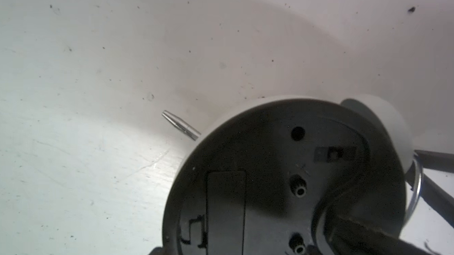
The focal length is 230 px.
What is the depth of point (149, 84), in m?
0.132
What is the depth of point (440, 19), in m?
0.145
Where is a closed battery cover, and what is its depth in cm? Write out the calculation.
Location: (224, 226)
Edges: (206, 226), (244, 227)
Size in pixels = sqrt((244 - 206)**2 + (227 - 226)**2) = 38 px
Physical size ~ 1.7 cm
Distance from the camera = focal length * physical size / size in pixels = 230 * 1.7 / 38 = 10.3 cm
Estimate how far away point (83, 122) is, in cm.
13.3
